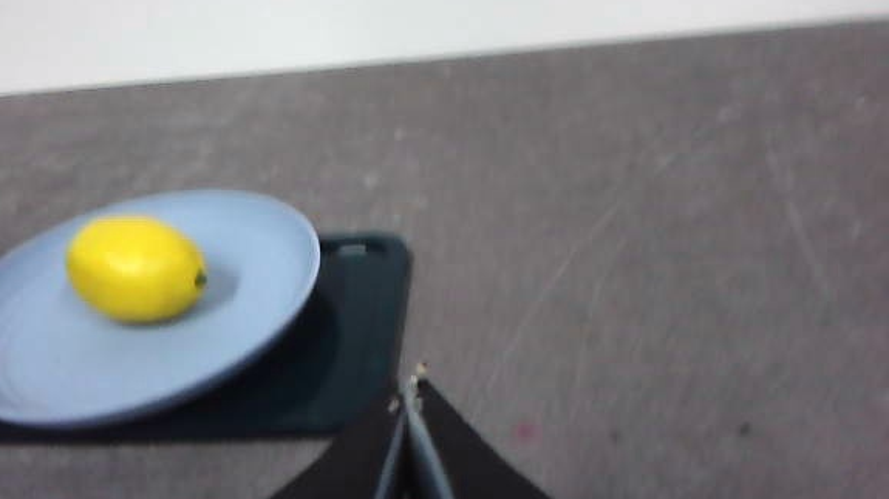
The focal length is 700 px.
Is the lemon small enough across to fit a 40 millimeters opening?
A) Yes
B) No
B

How far is the lemon from where the picture was taken?
A) 209 millimeters
B) 350 millimeters
B

What's the z-distance of the plate from the camera?
A) 368 millimeters
B) 175 millimeters
C) 1622 millimeters
D) 772 millimeters
A

